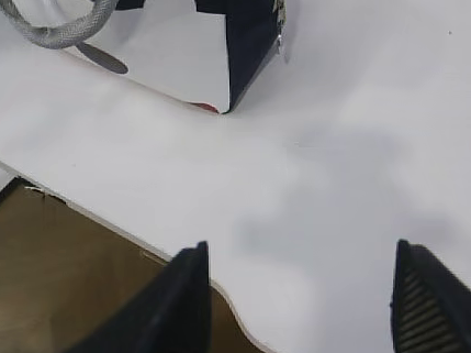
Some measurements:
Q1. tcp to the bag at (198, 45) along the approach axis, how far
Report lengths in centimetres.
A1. 35.4 cm

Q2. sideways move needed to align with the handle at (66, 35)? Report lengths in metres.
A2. 0.159 m to the left

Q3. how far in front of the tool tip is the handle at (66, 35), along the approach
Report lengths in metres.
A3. 0.290 m

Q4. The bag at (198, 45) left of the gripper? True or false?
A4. True

